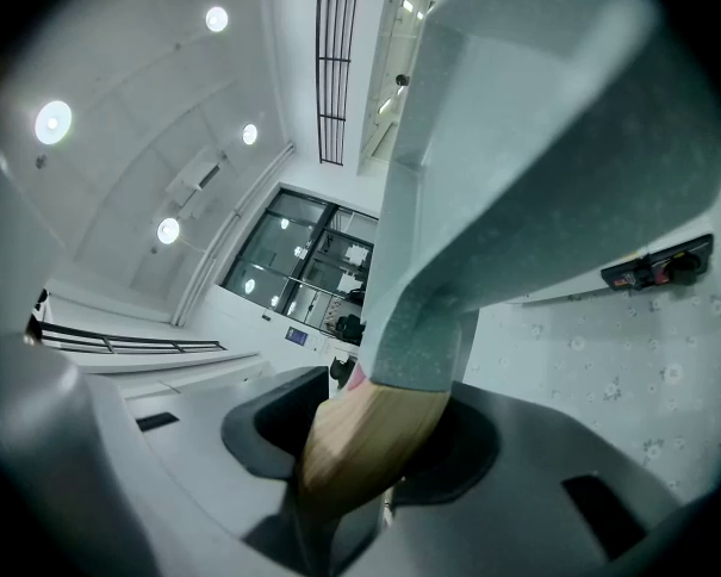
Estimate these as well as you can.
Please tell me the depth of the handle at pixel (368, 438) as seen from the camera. 64 mm
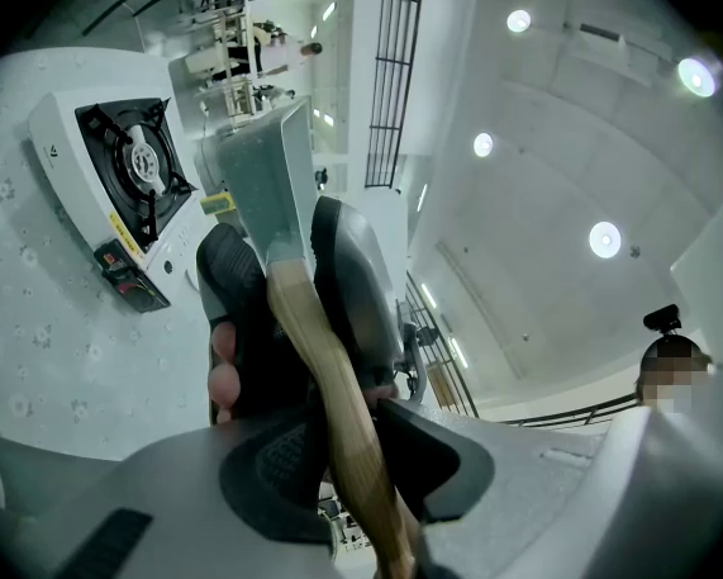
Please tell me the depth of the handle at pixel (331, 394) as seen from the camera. 75 mm
